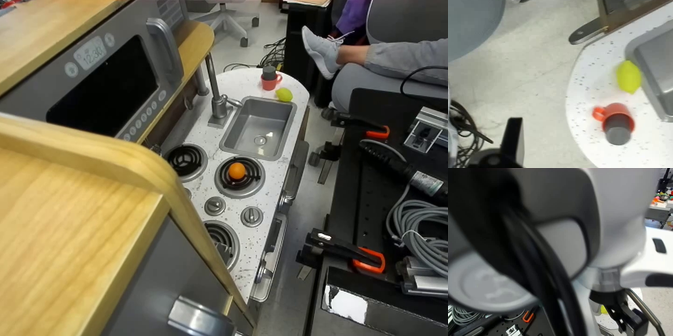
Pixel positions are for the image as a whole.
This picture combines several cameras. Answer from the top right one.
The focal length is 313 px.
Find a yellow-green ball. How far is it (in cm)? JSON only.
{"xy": [628, 76], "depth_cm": 50.4}
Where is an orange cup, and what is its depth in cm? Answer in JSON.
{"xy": [614, 109], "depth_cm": 56.6}
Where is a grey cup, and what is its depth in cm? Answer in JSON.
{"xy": [617, 136], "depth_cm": 52.4}
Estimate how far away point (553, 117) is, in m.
1.31
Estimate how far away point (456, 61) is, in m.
1.22
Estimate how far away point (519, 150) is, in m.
0.13
